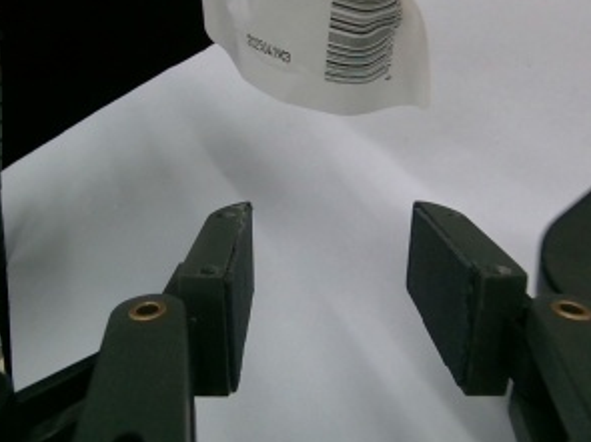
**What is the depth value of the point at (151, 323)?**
roughly 6.7 cm

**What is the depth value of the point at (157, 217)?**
roughly 27.7 cm

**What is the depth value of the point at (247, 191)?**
roughly 26.5 cm

